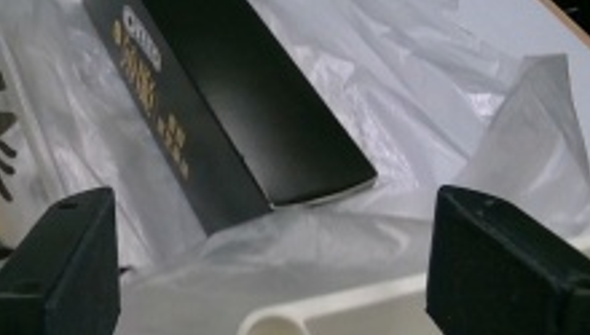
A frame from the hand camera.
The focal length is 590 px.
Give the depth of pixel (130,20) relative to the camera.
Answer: 25 cm or so.
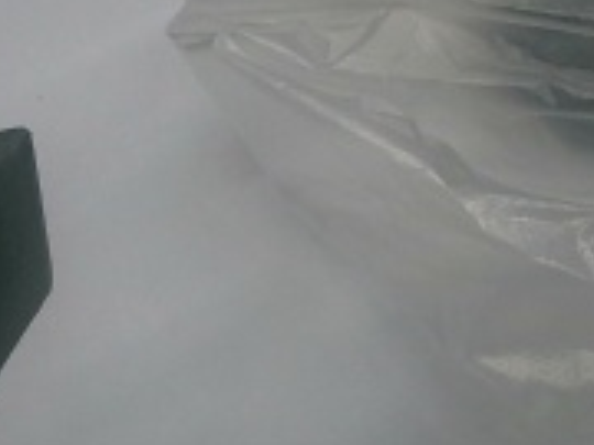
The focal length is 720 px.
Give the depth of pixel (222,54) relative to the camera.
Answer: 15 cm or so.
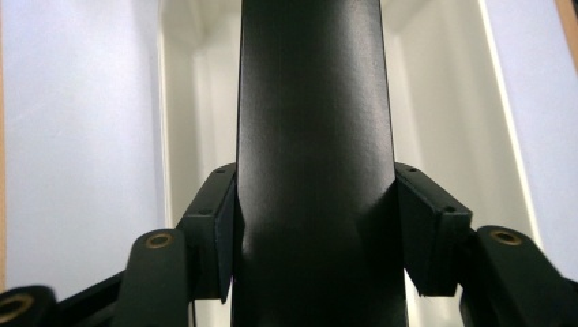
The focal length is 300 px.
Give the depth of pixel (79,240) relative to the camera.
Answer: 20 cm or so.
